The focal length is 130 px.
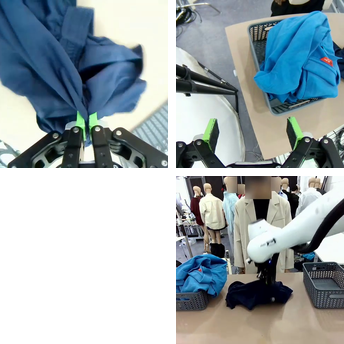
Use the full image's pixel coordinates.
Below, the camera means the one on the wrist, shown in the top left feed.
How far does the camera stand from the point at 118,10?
194 millimetres

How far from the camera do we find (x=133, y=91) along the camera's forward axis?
209 millimetres

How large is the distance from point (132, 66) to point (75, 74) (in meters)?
0.11

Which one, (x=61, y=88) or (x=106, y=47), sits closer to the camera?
(x=61, y=88)

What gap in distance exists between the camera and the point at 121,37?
0.22 m

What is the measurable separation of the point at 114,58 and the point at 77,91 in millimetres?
79

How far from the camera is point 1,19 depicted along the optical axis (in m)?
0.15

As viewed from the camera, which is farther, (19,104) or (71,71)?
(19,104)

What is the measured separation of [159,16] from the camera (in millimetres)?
205

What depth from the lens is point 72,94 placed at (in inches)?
5.42

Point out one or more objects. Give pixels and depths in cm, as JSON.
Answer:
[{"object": "navy fabric", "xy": [63, 63], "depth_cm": 14.9}]

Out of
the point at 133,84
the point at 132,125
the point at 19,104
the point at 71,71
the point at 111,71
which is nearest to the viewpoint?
the point at 71,71

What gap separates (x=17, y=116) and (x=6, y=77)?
0.11 m

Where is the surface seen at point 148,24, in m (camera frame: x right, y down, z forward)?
(0.125, -0.118, 0.212)

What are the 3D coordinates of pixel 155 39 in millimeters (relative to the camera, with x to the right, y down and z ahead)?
(150, -96, 228)

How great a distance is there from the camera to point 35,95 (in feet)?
0.62

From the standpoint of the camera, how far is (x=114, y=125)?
32.1 cm

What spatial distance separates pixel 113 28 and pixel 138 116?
0.24 meters
